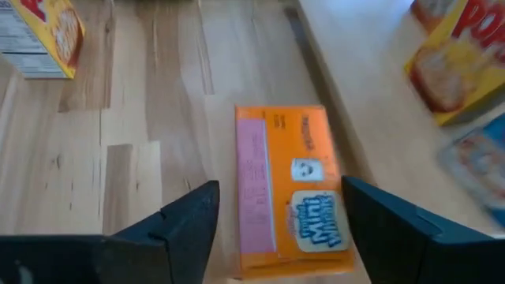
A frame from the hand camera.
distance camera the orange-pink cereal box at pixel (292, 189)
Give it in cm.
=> 9.9 centimeters.
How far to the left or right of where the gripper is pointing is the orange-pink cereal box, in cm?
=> Right: 0.3 centimeters.
